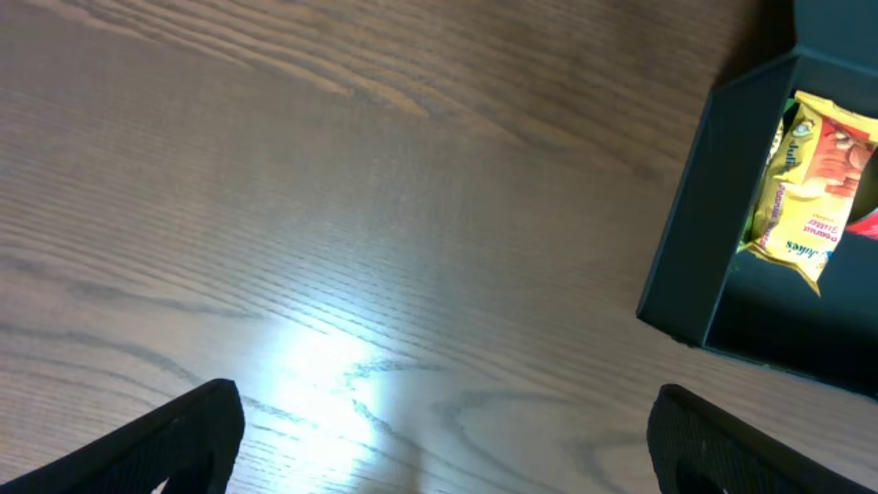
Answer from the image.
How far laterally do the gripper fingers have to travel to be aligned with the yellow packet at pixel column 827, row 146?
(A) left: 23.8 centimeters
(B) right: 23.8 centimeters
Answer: (B)
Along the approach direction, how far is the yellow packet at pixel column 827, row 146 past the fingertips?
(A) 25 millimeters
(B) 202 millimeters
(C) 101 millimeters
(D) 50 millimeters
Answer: (B)
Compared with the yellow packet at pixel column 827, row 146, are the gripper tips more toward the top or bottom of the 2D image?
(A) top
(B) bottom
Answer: (B)
